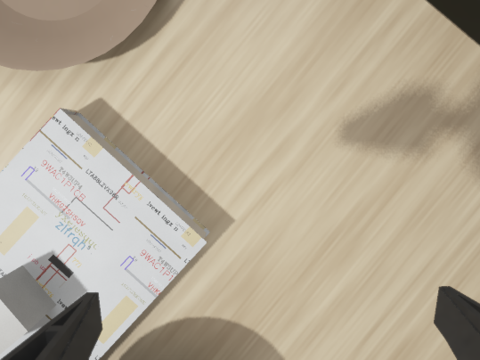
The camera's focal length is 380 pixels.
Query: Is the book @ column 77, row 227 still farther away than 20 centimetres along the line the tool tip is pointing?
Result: nope
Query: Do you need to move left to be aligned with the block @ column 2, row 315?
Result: yep
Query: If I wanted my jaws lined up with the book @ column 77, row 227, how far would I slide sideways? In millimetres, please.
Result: left: 105 millimetres
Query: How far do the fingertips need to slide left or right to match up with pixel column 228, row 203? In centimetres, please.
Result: left: 1.5 centimetres
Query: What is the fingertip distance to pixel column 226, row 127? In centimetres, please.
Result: about 16.1 centimetres
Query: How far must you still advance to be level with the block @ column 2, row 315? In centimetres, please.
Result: about 8.1 centimetres
